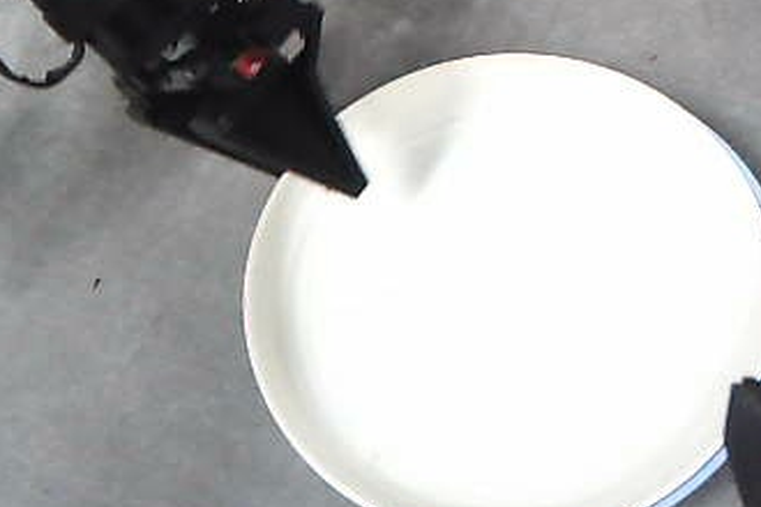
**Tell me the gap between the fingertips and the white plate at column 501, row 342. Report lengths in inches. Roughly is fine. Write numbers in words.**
Twelve inches.

